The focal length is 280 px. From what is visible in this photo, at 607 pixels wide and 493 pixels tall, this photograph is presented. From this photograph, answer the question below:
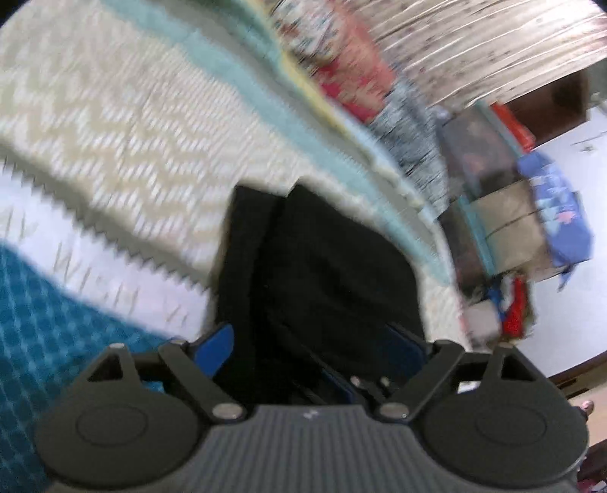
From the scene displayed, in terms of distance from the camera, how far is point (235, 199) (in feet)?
0.848

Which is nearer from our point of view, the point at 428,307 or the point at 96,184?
the point at 96,184

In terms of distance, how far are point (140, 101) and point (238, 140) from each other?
129mm

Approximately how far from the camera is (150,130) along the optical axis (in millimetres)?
199

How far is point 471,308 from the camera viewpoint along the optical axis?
3.017 feet

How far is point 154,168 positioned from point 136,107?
70mm

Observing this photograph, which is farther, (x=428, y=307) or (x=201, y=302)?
(x=428, y=307)

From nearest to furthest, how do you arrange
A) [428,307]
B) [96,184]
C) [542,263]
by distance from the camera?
[96,184]
[428,307]
[542,263]

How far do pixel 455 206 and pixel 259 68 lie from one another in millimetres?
952

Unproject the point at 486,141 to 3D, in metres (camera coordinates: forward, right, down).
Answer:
(1.103, 0.858, -0.584)

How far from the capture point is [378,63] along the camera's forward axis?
59.9cm

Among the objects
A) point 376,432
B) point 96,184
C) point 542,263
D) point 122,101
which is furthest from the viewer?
point 542,263

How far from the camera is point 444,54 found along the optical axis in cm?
101.0

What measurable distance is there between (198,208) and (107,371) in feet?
0.557

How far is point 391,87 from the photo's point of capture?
666 mm

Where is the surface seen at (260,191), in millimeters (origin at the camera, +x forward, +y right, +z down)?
(285, -52, -71)

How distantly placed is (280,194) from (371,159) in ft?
1.451

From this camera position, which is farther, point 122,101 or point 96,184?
point 122,101

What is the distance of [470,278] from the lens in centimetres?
95.6

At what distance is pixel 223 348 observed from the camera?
0.124 metres

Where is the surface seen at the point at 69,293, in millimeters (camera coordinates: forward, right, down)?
(115, -136, 19)

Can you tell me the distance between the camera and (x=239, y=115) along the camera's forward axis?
0.322 m

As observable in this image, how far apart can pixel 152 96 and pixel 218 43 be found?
238 millimetres
